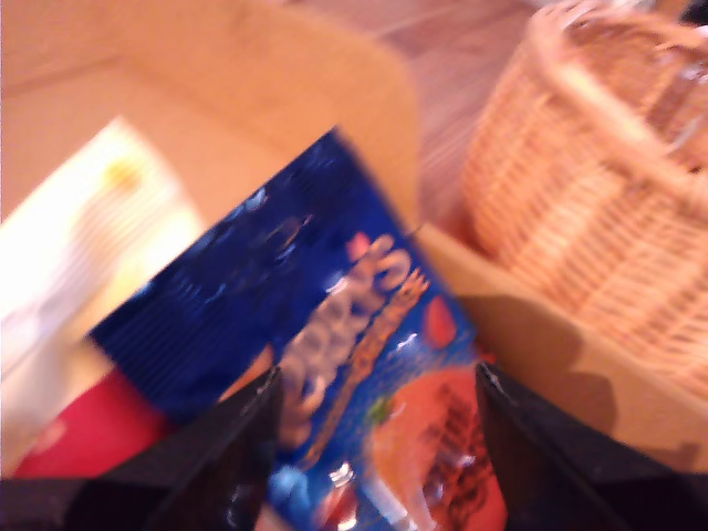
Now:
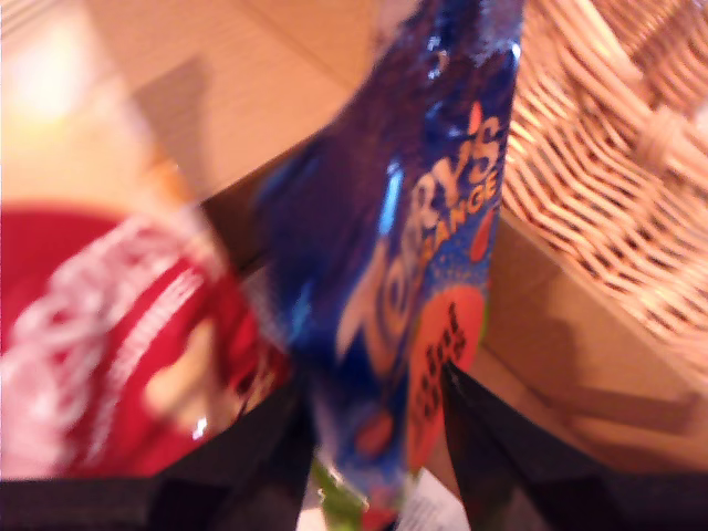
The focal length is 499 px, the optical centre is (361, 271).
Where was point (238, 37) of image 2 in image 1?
hidden
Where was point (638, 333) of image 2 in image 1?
out of view
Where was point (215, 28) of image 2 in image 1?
hidden
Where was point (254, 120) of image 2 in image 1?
hidden
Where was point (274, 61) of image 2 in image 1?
hidden
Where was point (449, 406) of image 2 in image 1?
on the gripper
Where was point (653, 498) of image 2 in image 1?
on the gripper
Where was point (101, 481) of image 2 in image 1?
on the gripper
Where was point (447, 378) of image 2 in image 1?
on the gripper
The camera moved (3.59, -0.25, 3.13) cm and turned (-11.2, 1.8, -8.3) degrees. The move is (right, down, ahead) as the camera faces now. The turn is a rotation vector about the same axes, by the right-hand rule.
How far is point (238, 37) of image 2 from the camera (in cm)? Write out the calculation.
Same point in image 1: hidden, so can't triangulate
Depth ≈ 18.3 cm
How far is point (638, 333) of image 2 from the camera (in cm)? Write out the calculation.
Same point in image 1: out of view, so can't triangulate
Depth ≈ 17.4 cm
